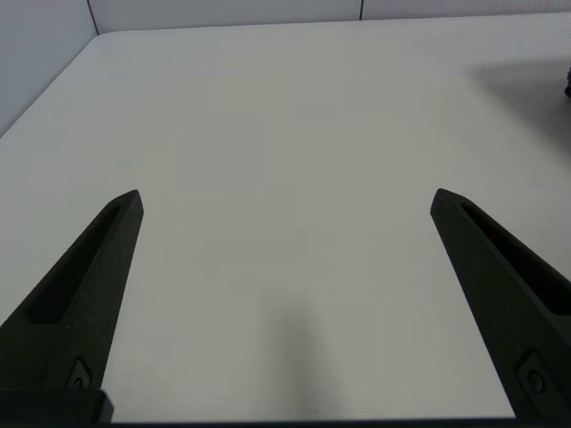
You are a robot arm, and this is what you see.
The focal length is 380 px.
Depth reading at the point at (x=325, y=311)?
From the look of it, the point at (x=325, y=311) is 212 mm from the camera.

So is the point at (x=74, y=257) further from the camera than 130 mm, would you say? Reply YES or NO.
NO

What depth would a depth sensor at the camera report for the point at (x=516, y=354)?
Looking through the camera, the point at (x=516, y=354) is about 83 mm away.

does the point at (x=25, y=234) sit further than 100 mm away from the lens
Reply YES or NO.
YES

Are the camera and the point at (x=524, y=406) separated by more than 40 mm? Reply YES or NO.
YES

What depth does the camera see the point at (x=256, y=403) at?
In this image, the depth of the point at (x=256, y=403) is roughly 174 mm.

Can you tell if the point at (x=453, y=53) is more than 920 mm away from the camera? Reply YES or NO.
NO

